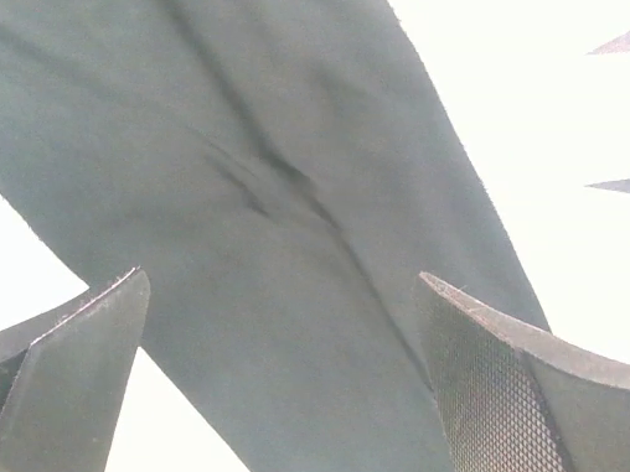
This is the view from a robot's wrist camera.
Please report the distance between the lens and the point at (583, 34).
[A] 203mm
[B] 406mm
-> [B]
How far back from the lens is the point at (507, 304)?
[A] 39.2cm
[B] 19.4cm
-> [A]
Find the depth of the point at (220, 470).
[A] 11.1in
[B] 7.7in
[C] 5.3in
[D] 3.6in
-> [A]
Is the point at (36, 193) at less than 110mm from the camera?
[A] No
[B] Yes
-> [A]
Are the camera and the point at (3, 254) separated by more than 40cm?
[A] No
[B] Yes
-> [A]
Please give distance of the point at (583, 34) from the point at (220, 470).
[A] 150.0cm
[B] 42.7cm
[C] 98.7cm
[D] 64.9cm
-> [B]
